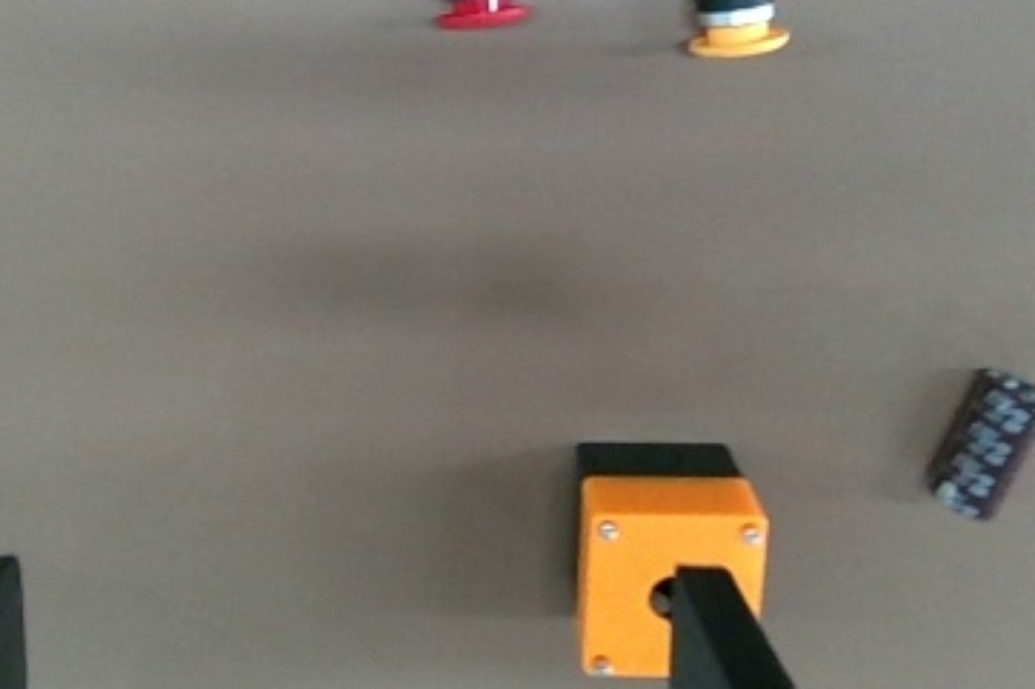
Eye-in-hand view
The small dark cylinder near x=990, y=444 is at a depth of 0.481 m.
